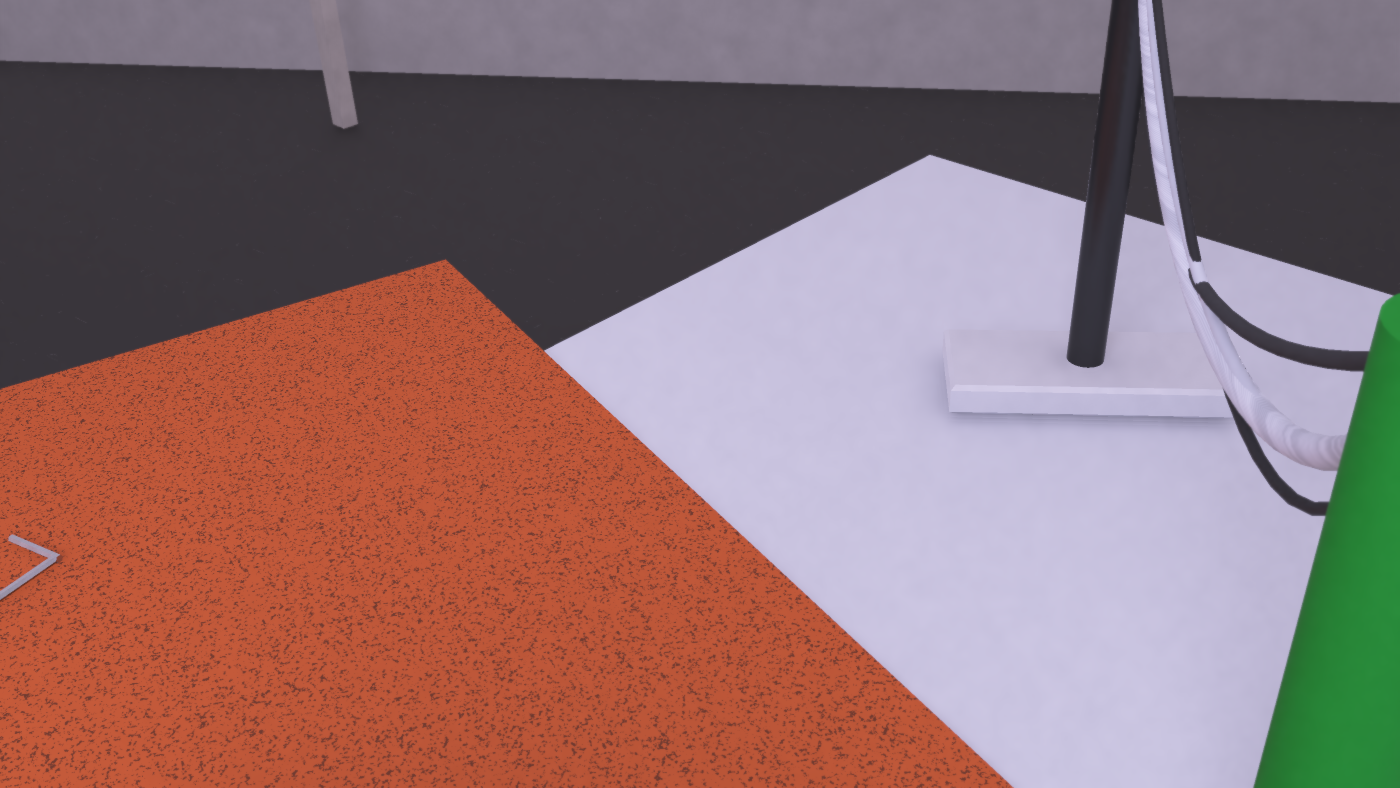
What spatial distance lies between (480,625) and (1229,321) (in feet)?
0.91

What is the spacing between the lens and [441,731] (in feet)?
1.50

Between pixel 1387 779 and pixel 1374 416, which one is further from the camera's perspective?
pixel 1387 779

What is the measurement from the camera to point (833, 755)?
1.448ft

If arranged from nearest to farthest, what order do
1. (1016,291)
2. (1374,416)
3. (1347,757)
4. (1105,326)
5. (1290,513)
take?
(1374,416) < (1347,757) < (1290,513) < (1105,326) < (1016,291)

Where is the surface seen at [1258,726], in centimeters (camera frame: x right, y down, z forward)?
(18.3, 10.9, 44.7)

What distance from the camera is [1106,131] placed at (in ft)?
1.80

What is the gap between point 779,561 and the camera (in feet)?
1.73

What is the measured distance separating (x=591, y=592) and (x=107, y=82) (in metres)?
2.76

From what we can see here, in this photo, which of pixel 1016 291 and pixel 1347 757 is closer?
pixel 1347 757

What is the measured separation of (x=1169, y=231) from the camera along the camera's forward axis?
17.65 inches

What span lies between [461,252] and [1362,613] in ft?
6.42

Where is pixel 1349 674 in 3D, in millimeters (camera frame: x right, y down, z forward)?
(130, 56, 273)

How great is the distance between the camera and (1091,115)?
8.280ft

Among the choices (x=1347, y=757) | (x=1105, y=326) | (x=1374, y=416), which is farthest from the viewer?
(x=1105, y=326)

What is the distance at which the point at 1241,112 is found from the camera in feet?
8.23

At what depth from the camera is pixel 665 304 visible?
2.311 feet

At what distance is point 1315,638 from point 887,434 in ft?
1.06

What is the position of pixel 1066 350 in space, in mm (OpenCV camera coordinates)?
(167, -20, 620)

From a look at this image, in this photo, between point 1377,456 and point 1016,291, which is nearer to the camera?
point 1377,456

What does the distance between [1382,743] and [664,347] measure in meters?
0.43

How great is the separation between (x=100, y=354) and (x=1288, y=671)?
1.89 m

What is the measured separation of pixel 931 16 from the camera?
8.520 feet
